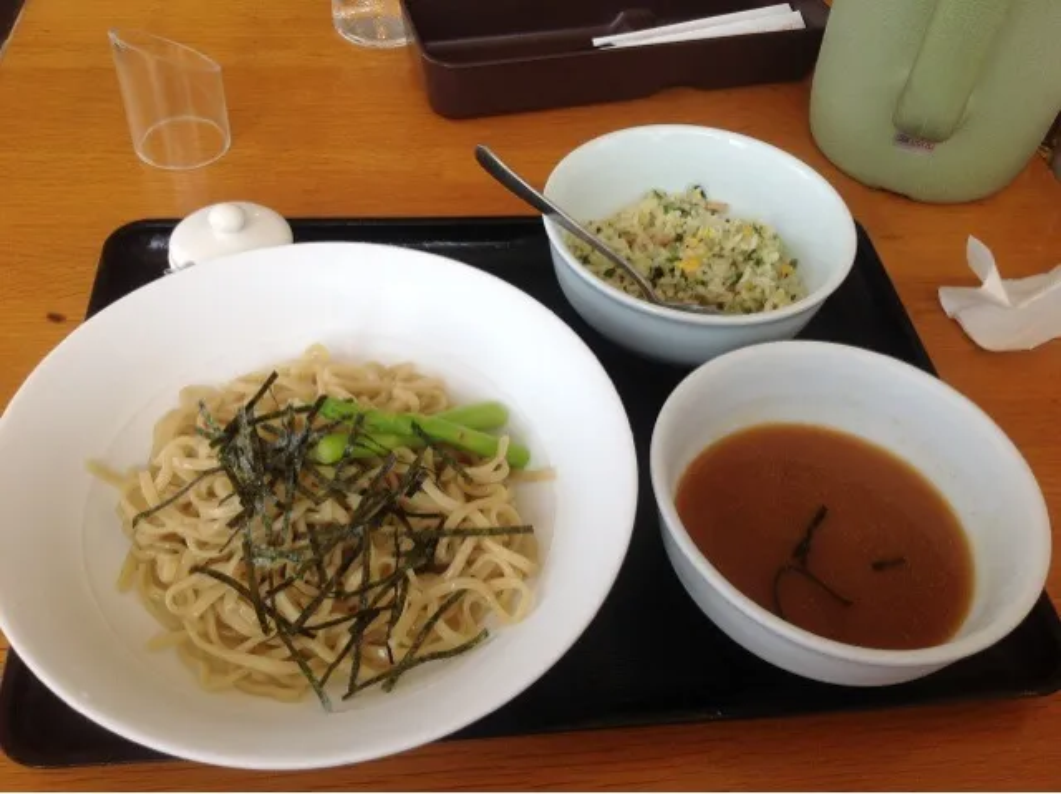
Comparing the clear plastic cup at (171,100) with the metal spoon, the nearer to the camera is the metal spoon.
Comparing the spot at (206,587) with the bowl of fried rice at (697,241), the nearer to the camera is the spot at (206,587).
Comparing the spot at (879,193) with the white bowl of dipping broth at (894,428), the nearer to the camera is the white bowl of dipping broth at (894,428).
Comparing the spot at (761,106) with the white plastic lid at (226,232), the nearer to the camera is the white plastic lid at (226,232).
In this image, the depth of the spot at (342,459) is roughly 21.3 inches.
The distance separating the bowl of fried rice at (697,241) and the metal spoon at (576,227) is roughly 2.6 inches.
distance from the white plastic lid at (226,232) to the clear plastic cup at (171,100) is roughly 6.1 inches
